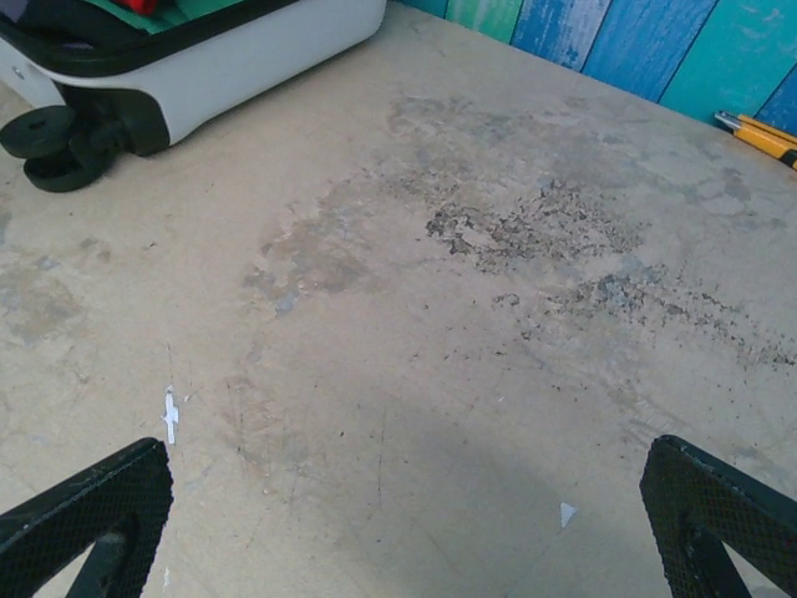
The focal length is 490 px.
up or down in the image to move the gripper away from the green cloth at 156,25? down
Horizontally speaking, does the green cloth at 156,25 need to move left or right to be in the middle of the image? right
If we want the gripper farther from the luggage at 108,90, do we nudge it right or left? right
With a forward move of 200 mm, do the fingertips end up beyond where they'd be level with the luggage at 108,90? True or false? False.
